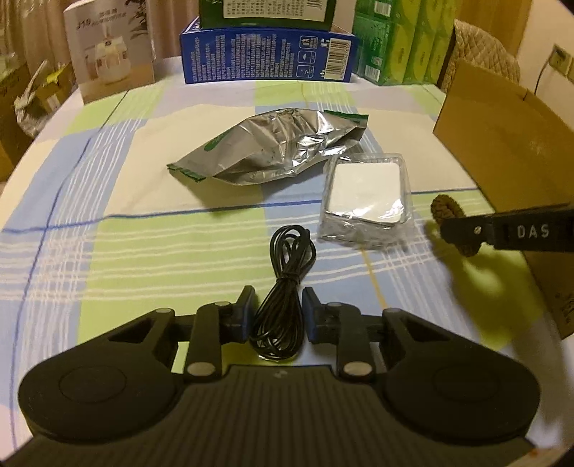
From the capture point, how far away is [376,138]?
0.303 m

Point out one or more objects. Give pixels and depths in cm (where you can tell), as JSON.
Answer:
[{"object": "crumpled silver foil bag", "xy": [273, 151], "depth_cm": 22.3}, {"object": "blue box", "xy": [269, 54], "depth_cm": 35.0}, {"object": "bundled black cable", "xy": [282, 287]}, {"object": "checked tablecloth", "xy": [144, 252], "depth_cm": 18.5}, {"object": "white humidifier box", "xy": [108, 47], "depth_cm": 27.7}, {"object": "white square", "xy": [366, 190], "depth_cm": 19.2}]

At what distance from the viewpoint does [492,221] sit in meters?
0.113

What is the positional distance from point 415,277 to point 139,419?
0.663 feet

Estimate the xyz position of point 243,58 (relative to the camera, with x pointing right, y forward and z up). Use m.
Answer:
(-0.056, 0.349, 0.258)

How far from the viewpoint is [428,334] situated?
7.5 cm

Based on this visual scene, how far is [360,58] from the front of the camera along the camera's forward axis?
0.414m

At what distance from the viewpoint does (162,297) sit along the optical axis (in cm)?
16.5

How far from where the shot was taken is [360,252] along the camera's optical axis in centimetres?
20.0

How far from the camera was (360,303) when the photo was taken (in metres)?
0.174

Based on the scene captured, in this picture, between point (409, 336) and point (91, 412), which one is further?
point (409, 336)

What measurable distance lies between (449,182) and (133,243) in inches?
13.12

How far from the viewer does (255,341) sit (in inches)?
5.52

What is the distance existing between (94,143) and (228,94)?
7.71 inches

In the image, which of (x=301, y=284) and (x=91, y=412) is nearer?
(x=91, y=412)

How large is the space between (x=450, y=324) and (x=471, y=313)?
27 millimetres

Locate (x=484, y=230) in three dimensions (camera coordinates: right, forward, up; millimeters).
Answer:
(120, 123, -1)

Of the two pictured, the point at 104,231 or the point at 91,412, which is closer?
the point at 91,412
